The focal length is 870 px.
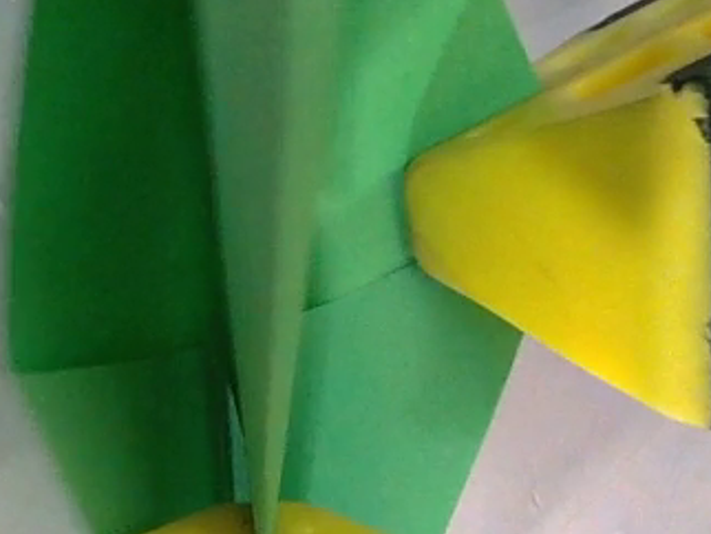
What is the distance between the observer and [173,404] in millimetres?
110

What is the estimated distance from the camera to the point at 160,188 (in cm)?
10.2

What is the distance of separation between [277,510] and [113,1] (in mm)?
58

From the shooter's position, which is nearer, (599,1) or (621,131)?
(621,131)

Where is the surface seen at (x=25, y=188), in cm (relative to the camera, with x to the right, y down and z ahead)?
(-3.7, -0.9, 9.4)

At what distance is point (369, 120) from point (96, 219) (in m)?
0.04

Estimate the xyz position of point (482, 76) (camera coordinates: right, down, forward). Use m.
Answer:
(0.017, -0.026, 0.121)

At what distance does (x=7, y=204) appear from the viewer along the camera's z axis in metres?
0.09

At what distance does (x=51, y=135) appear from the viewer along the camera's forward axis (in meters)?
0.09

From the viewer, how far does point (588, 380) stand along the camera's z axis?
7.50 inches

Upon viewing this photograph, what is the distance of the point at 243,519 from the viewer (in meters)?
0.09

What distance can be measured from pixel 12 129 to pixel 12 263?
15 millimetres

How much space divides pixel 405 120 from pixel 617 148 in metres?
0.04

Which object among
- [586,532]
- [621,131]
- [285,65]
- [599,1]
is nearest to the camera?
[621,131]

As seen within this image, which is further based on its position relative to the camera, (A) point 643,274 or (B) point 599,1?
(B) point 599,1

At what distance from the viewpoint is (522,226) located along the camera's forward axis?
99 millimetres

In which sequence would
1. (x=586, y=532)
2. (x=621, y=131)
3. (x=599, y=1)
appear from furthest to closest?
(x=586, y=532) > (x=599, y=1) > (x=621, y=131)

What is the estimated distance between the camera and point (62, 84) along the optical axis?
9.3 centimetres

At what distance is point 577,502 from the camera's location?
0.660 feet

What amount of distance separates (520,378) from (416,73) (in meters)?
0.07

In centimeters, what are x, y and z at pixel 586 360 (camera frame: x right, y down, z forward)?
(2.4, 1.0, 9.7)

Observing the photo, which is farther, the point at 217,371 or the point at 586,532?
the point at 586,532

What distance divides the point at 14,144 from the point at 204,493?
0.167 ft
